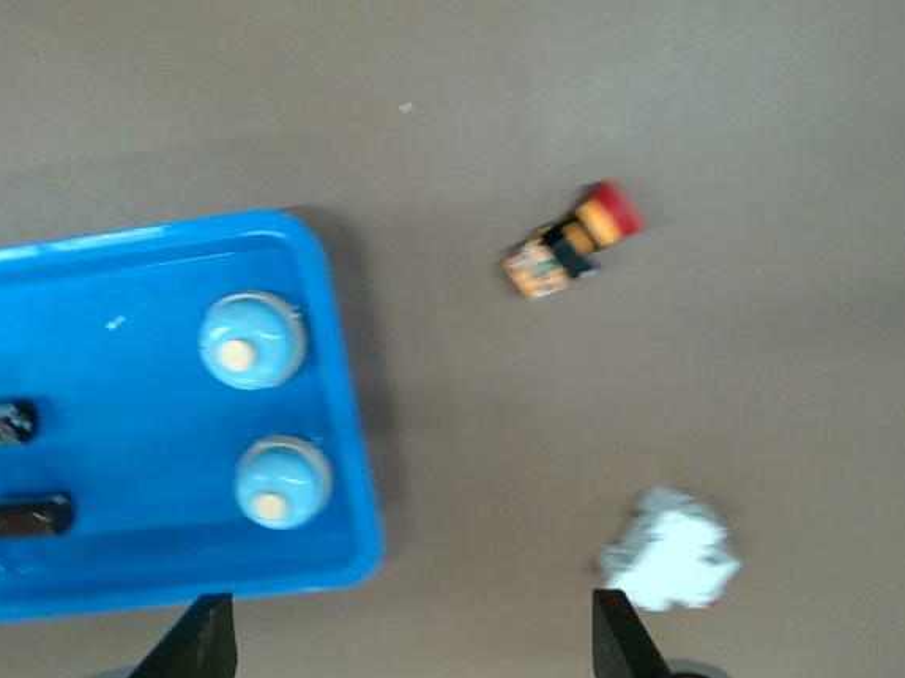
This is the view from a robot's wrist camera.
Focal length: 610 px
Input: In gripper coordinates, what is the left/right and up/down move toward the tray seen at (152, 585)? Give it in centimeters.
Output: left 21.3 cm; down 12.7 cm
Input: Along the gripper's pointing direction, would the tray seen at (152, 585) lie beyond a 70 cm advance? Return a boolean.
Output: false
